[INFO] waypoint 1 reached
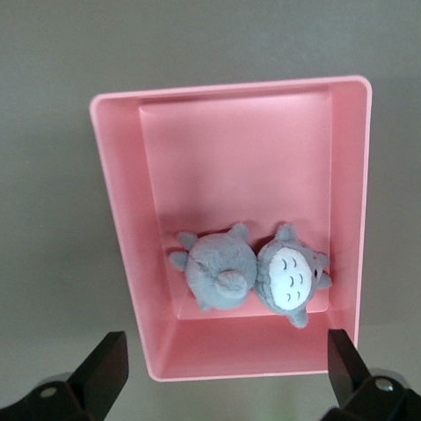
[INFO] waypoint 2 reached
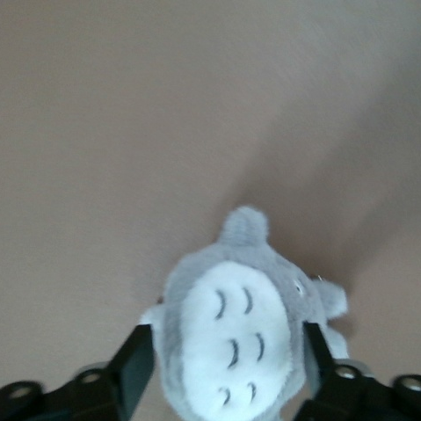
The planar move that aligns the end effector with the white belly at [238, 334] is 0.6 cm to the right and 0.8 cm up.
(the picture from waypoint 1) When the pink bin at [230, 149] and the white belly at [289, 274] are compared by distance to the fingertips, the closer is the white belly.
